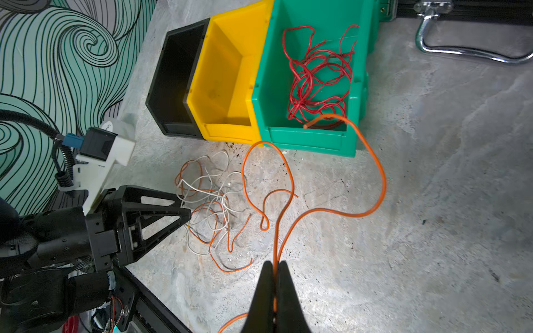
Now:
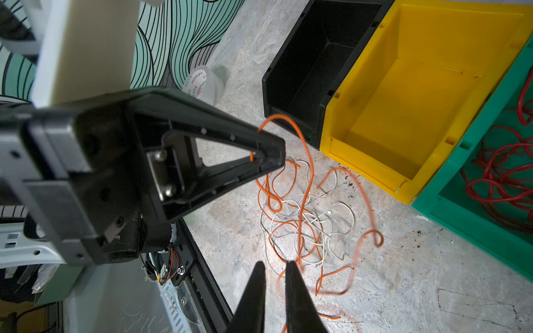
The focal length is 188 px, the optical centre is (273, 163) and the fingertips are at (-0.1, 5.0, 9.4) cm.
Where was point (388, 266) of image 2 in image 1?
[273, 199]
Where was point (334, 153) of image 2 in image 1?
[213, 135]
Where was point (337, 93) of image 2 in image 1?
[191, 89]
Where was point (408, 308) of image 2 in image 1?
[292, 221]
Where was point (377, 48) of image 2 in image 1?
[210, 51]
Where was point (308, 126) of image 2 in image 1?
[190, 124]
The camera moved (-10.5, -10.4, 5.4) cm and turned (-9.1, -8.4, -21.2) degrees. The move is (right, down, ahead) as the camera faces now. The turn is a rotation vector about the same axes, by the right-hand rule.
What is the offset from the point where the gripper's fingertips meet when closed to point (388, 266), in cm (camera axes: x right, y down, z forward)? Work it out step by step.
In image 1: (273, 199)
Lens distortion: small
With the camera's turn undone = (273, 199) rotated by (9.1, 8.4, 21.2) degrees = (292, 172)
Disparity in x = 292 - 388 = -96 px
Pixels from centre = 292 - 273 = 19 px
Depth = (focal length * move right - pixels from centre * move ahead) / disparity = (188 * (-10.5) - 19 * 5.4) / (-96) = (-1974 - 102.6) / (-96) = -2076.6 / (-96) = 21.6 cm
Right of the camera: about 13.1 cm
Down from the camera: about 11.1 cm
Offset = (right, down, depth) - fingertips = (13.1, 11.1, 21.6) - (-0.1, 5.0, 9.4) = (13.2, 6.1, 12.2) cm
Between the fingers? no
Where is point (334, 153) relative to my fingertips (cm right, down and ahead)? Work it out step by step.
In image 1: (213, 135)
Lens distortion: small
With the camera's turn undone = (213, 135) rotated by (9.1, 8.4, 21.2) degrees = (259, 90)
Disparity in x = 259 - 334 = -75 px
Pixels from centre = 259 - 273 = -14 px
Depth = (focal length * move right - pixels from centre * move ahead) / disparity = (188 * (-10.5) - (-14) * 5.4) / (-75) = (-1974 - (-75.6)) / (-75) = -1898.4 / (-75) = 25.3 cm
Right of the camera: about 8.0 cm
Down from the camera: about -1.3 cm
Offset = (right, down, depth) - fingertips = (8.0, -1.3, 25.3) - (-0.1, 5.0, 9.4) = (8.1, -6.3, 15.9) cm
Between the fingers? no
